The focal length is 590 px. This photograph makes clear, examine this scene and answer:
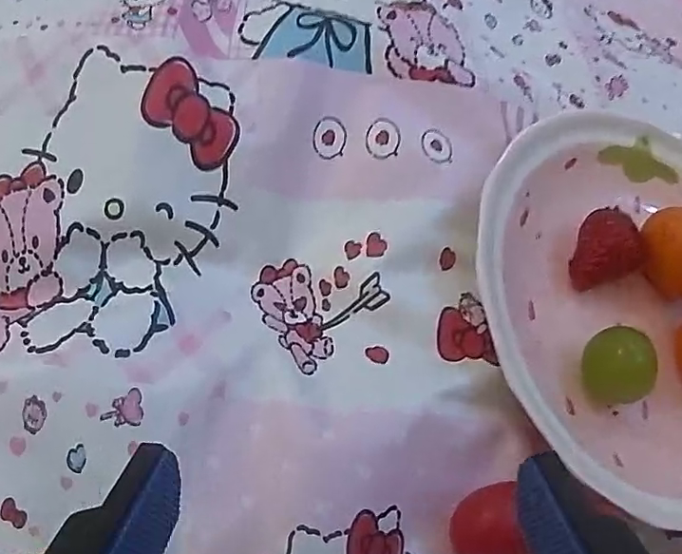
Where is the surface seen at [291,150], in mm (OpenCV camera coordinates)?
(-20, -50, 227)

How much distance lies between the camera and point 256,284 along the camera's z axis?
214 millimetres

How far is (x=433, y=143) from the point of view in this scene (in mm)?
239

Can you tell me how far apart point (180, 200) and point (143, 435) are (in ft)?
0.290

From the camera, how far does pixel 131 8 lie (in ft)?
0.728

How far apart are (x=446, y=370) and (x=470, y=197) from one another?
74 millimetres

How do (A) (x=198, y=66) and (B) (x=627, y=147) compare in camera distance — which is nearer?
(A) (x=198, y=66)

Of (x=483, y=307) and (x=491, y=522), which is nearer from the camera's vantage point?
(x=491, y=522)

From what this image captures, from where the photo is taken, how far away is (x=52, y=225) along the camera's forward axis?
192 mm

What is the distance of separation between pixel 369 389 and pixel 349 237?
62 mm

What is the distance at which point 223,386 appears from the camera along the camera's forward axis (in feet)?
0.585

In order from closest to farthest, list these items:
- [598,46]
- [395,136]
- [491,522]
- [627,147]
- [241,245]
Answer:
[491,522] < [241,245] < [395,136] < [627,147] < [598,46]

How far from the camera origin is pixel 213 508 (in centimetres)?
16.2

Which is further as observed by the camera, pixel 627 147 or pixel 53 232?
pixel 627 147

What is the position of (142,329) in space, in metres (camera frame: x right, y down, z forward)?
(-0.064, 0.016, 0.181)

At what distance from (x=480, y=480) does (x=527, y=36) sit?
0.771ft

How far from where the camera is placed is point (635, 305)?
0.240 m

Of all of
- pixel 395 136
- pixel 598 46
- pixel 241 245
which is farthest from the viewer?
pixel 598 46

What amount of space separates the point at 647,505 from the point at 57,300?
223 mm

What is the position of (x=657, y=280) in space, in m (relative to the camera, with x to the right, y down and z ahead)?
(0.140, 0.000, 0.232)

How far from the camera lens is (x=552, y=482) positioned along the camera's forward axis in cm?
9.4

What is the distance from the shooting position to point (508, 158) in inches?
9.11

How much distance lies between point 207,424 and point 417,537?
77mm
